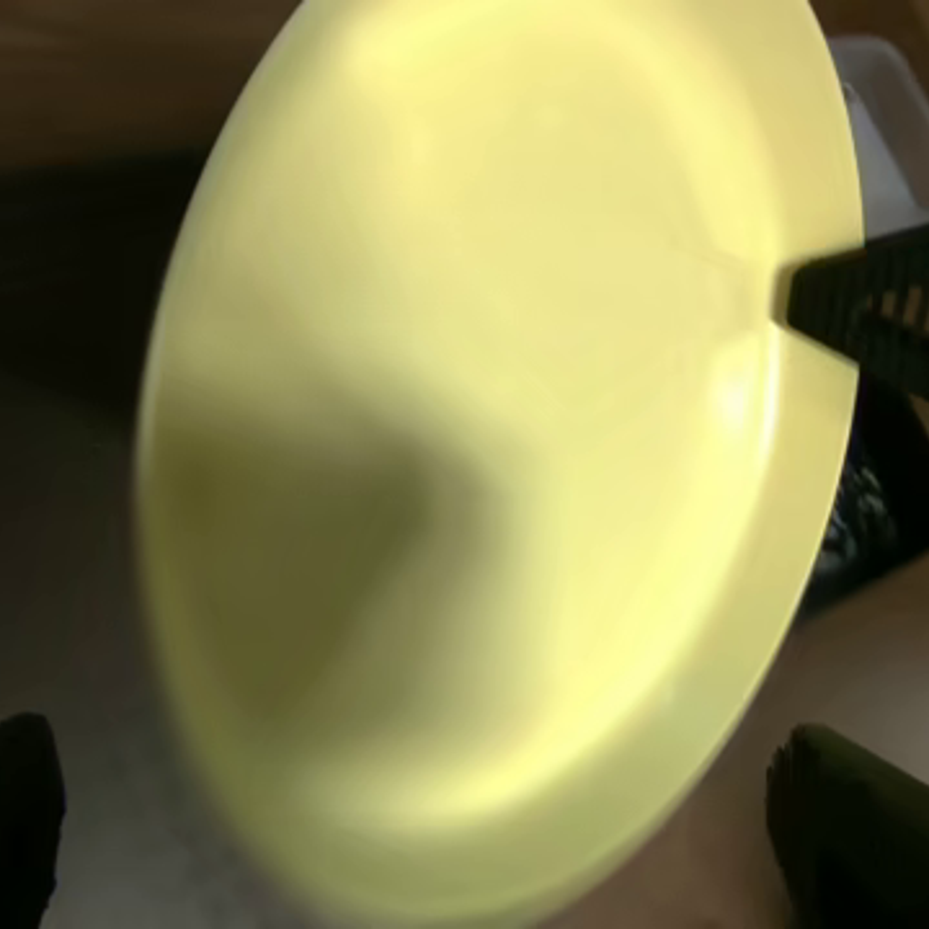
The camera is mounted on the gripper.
Q1. do i go right to grab the yellow plate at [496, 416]? Return a boolean.
A1. True

Q2. Approach-axis distance from fingertips to the yellow plate, please. Round it.
A2. 3 inches

